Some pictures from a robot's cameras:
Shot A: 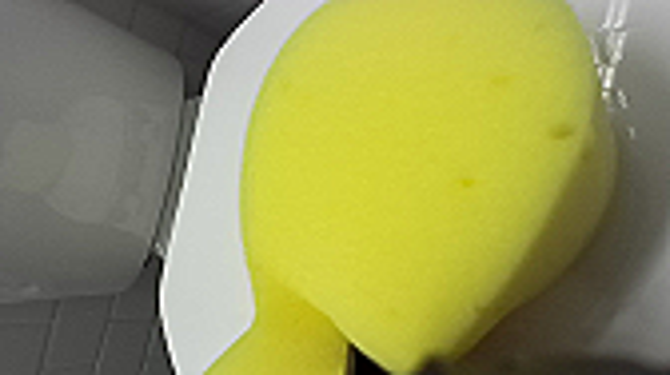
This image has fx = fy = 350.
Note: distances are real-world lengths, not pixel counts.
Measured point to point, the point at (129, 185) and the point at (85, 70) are 5.2 inches apart.
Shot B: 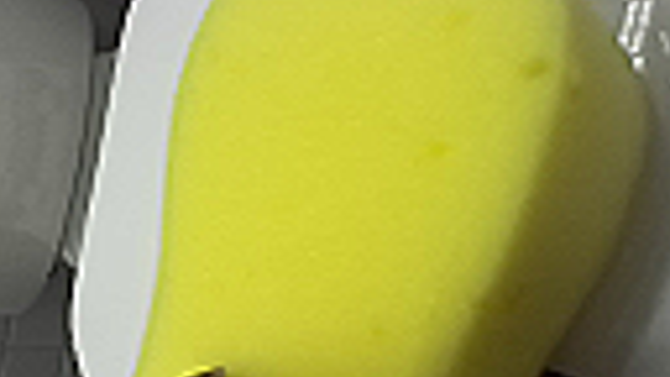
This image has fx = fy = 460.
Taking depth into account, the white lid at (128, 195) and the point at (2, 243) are 8.0 inches apart.
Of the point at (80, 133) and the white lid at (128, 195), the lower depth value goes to the white lid at (128, 195).
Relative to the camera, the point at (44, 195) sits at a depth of 15.7 inches.
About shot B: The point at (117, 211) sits 11.5 inches from the camera.
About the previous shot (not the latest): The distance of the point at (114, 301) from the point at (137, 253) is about 10.8 inches.
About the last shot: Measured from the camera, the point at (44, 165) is 15.4 inches away.
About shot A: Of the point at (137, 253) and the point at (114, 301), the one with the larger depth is the point at (114, 301).
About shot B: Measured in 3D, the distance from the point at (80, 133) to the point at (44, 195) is 2.6 inches.
